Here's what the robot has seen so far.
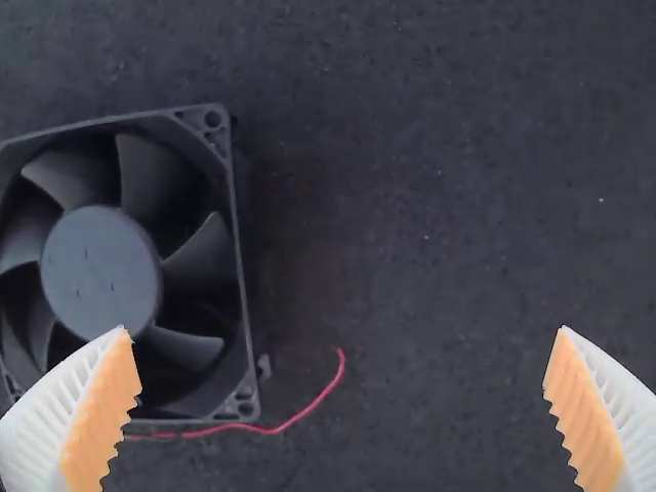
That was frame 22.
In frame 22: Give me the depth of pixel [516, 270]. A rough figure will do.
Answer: Approximately 18 cm.
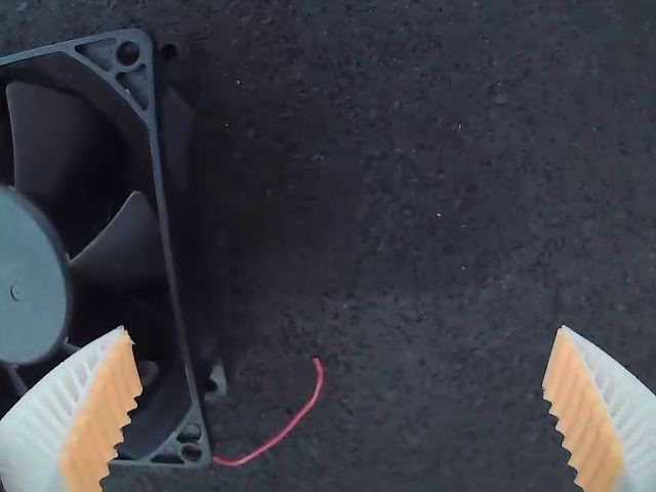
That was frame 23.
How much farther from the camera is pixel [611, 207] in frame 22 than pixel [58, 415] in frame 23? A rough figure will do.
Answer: 9 cm.
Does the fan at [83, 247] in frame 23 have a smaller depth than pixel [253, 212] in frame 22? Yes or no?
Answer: Yes.
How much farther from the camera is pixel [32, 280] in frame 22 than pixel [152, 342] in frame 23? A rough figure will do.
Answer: 4 cm.
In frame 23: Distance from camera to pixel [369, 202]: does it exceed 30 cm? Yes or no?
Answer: No.
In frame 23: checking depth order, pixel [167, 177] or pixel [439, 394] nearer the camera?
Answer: Pixel [167, 177].
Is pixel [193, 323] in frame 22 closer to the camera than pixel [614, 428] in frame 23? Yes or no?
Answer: No.
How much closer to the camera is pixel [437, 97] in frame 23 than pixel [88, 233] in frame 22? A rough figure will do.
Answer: 3 cm.
